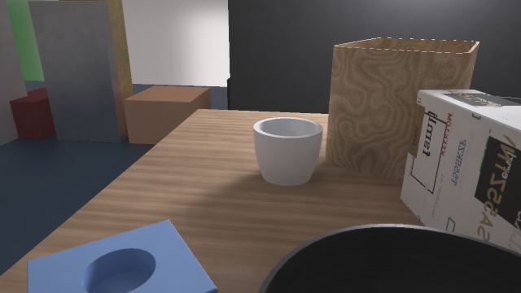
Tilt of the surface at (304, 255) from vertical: 2 degrees
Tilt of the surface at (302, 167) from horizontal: 79 degrees
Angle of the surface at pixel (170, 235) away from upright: 90 degrees
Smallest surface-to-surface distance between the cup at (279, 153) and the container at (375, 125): 0.021m
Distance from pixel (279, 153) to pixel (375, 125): 0.093m
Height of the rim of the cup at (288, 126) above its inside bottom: 0.043m
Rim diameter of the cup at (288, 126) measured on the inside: 0.052m
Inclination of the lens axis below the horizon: 21 degrees
